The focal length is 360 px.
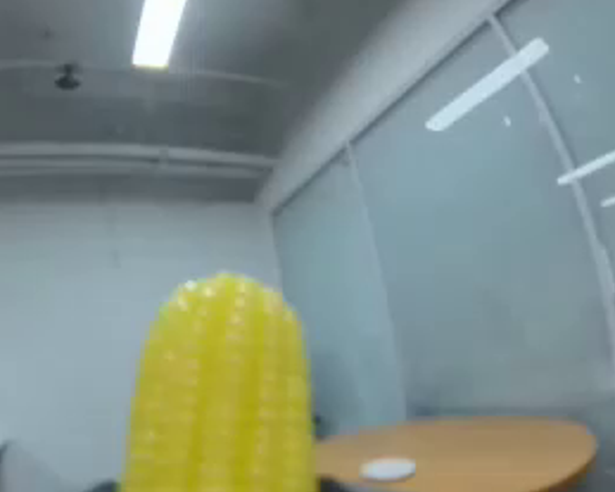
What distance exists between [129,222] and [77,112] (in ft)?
3.564

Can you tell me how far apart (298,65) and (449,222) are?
1858mm

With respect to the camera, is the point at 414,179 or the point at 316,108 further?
the point at 316,108

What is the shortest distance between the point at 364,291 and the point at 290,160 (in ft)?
4.279

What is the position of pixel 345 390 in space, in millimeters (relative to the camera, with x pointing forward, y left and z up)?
(2326, -286, -963)

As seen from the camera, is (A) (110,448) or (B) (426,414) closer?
(B) (426,414)

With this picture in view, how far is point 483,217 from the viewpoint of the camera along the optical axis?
163.0 cm

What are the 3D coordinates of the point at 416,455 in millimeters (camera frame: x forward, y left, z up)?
(1070, -390, -665)

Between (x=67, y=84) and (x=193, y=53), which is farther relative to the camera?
(x=193, y=53)

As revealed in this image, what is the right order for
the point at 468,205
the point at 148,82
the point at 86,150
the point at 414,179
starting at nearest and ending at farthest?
the point at 468,205, the point at 414,179, the point at 86,150, the point at 148,82

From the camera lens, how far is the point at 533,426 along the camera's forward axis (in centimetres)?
116.7

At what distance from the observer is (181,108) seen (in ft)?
10.471

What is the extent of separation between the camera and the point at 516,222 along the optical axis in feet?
4.916

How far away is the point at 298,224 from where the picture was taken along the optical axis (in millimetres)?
2895

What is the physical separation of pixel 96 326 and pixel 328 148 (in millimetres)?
2169

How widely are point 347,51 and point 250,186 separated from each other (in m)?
1.626

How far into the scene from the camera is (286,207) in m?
3.051

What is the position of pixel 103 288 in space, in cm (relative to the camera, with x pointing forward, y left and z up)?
(247.5, 158.4, -30.0)

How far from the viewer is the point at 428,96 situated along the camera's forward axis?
6.159 feet

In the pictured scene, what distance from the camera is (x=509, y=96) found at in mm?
1515

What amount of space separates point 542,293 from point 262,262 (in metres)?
2.350

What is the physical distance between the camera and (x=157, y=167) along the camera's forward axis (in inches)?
103.77

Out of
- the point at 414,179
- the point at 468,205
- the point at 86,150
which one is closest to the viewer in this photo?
the point at 468,205
